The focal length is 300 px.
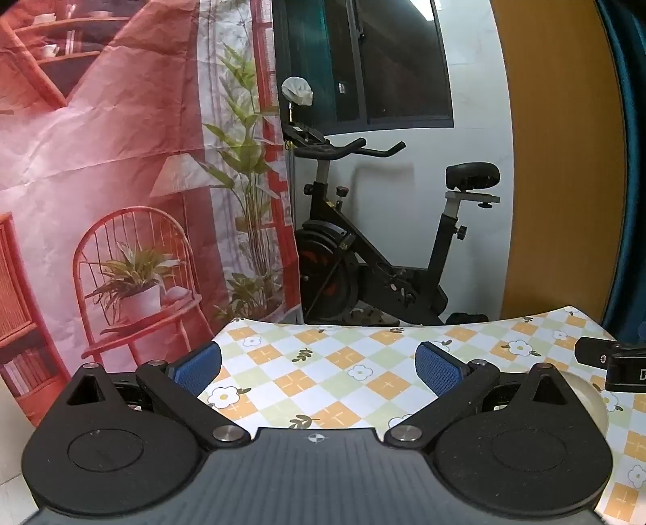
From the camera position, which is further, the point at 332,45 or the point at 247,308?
the point at 332,45

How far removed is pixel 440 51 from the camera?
1.080m

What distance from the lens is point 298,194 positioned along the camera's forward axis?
66.44 inches

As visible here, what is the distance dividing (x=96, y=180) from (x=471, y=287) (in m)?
1.540

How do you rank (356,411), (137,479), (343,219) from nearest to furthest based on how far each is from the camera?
(137,479)
(356,411)
(343,219)

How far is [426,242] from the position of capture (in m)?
1.385

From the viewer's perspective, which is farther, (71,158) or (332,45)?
(332,45)

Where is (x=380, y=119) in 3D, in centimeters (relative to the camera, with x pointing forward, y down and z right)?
(143.0, -80.3, 32.9)

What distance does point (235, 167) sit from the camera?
1.025m

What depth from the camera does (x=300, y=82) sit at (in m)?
1.520

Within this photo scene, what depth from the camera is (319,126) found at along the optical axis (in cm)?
164.2

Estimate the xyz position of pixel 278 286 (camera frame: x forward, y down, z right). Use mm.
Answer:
(1289, 62, -170)

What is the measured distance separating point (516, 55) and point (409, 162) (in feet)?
2.777

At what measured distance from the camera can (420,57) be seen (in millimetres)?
1158

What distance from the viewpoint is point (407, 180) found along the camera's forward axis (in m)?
1.344

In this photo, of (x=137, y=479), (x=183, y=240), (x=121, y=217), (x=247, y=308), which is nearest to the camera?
(x=137, y=479)

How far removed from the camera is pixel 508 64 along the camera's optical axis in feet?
1.586

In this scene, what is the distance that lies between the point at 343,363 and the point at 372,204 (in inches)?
43.77

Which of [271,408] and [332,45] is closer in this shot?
[271,408]

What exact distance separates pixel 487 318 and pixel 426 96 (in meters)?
1.127

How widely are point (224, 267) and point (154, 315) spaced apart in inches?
12.43

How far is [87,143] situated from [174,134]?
0.290m

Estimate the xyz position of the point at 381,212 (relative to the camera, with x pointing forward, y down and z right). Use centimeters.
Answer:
(148.0, -30.0, 31.7)
